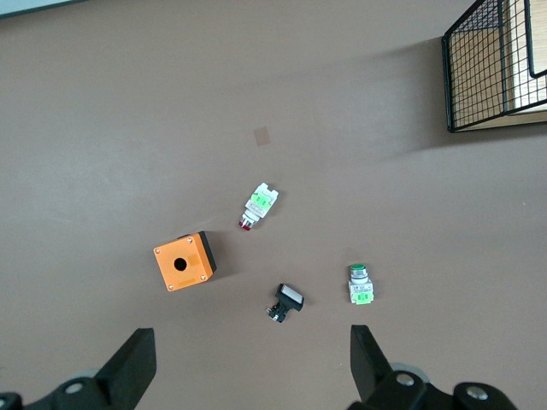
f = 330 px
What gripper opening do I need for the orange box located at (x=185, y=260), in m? 0.089 m
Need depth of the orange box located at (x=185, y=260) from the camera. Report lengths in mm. 538 mm
